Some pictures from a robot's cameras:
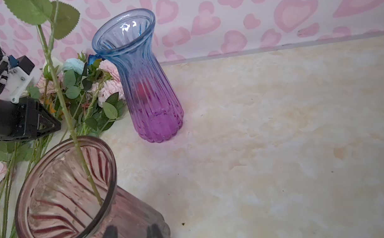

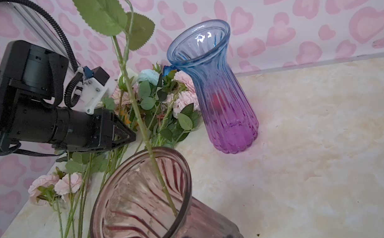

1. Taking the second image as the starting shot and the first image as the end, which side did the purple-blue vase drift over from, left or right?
right
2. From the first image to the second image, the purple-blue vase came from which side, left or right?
left
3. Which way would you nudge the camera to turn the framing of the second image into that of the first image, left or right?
right
